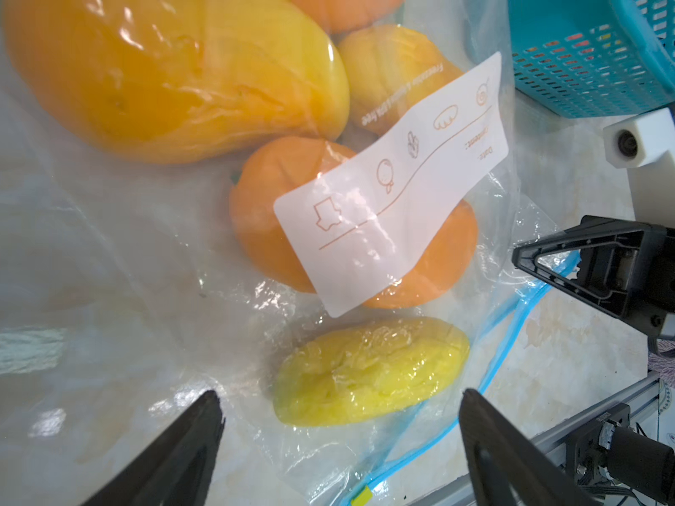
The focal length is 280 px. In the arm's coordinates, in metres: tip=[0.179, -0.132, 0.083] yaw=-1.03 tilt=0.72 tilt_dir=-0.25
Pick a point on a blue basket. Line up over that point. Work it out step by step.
Blue basket: pixel (605, 57)
Spot straight below the gripper: (272, 345)
Offset right in the picture ≈ 0.209 m
Offset up in the picture ≈ 0.173 m
Picture right, in the arm's axes = (cos(yaw), sin(yaw)) = (cos(-1.03), sin(-1.03)) = (0.515, -0.857)
Picture up, in the arm's axes = (-sin(yaw), cos(yaw)) = (0.857, 0.515)
Move = offset right * picture right + offset up * picture up = 0.209 * (0.515, -0.857) + 0.173 * (0.857, 0.515) = (0.256, -0.090) m
Goal = tip + move = (0.179, -0.132) + (0.256, -0.090) = (0.435, -0.222) m
Length of the move = sqrt(0.256^2 + (-0.090)^2) = 0.271 m
Lined up already (within 0.02 m)? 0.271 >= 0.02, so no
